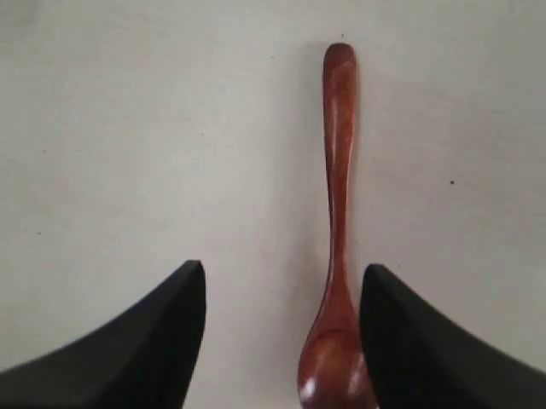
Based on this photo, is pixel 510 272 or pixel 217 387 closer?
pixel 510 272

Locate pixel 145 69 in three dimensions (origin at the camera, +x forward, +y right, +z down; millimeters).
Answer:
(211, -63, -59)

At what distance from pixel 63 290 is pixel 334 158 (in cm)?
16.3

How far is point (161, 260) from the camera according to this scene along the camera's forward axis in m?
0.22

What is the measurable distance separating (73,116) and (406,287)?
189mm

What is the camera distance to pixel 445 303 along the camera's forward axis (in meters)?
0.20

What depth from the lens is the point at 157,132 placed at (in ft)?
0.70

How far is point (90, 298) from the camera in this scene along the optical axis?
0.23m

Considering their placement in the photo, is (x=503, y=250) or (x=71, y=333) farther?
(x=71, y=333)

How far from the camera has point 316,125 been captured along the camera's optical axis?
0.20 metres

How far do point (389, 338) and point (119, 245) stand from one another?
16.8cm

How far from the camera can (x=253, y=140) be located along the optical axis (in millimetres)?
207

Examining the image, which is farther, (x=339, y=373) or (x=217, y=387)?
(x=217, y=387)

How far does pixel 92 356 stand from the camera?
0.223 ft

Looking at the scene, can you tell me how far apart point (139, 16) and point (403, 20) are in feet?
0.41

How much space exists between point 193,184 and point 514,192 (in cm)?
15.2

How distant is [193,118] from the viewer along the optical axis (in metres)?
0.21

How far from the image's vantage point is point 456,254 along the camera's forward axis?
19.8cm

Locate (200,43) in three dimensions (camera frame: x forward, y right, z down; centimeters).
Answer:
(20.5, -3.5, -7.0)

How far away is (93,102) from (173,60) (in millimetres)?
48

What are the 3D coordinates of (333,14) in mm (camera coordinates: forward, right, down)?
(194, 28, -80)
